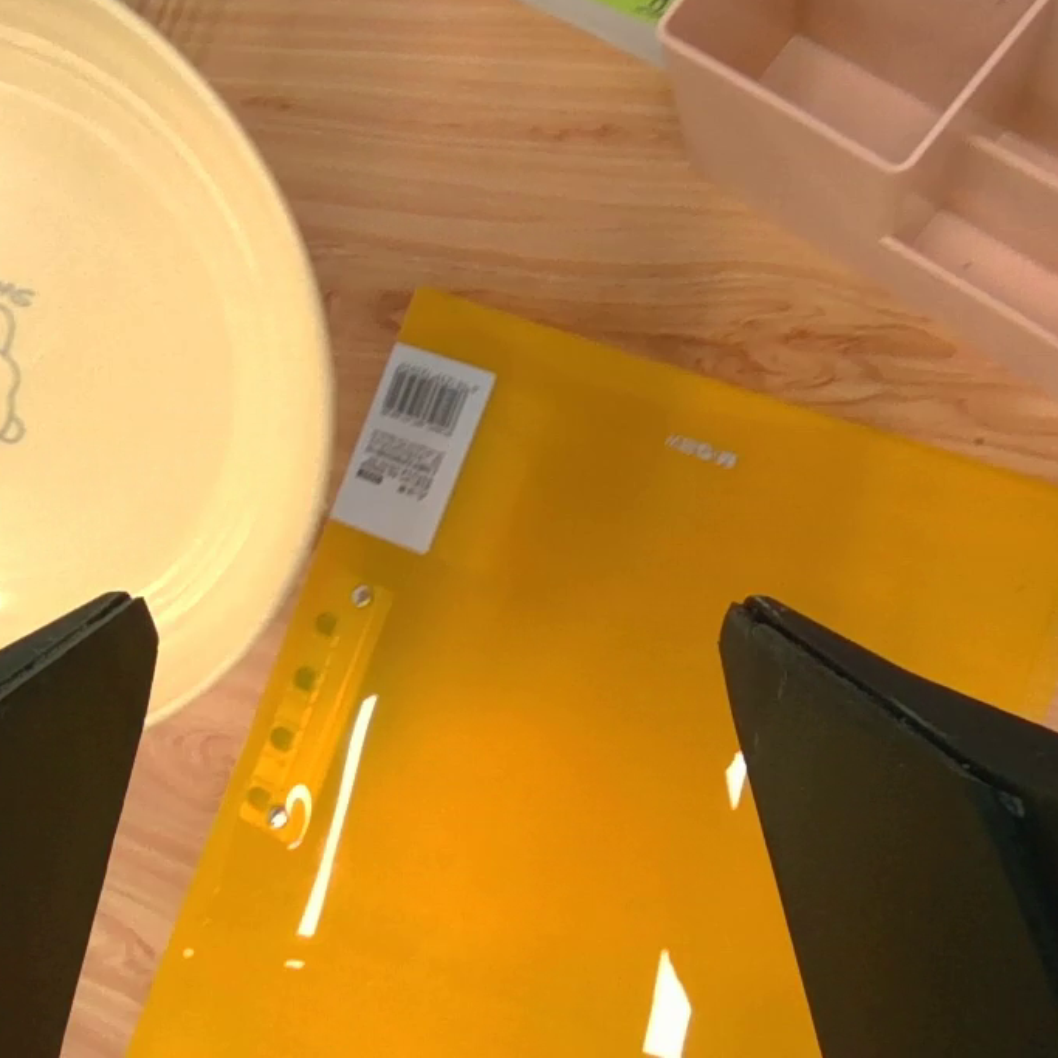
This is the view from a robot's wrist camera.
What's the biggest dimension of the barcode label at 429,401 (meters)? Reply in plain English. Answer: The physical length of the barcode label at 429,401 comes to roughly 0.070 meters.
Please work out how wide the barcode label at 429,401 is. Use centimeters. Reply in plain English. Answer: For the barcode label at 429,401, the width is 4.0 centimeters.
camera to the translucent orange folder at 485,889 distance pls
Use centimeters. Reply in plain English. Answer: The translucent orange folder at 485,889 is at a depth of 35.0 centimeters.
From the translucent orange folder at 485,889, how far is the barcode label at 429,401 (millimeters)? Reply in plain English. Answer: Measured point to point, the translucent orange folder at 485,889 and the barcode label at 429,401 are 175 millimeters apart.
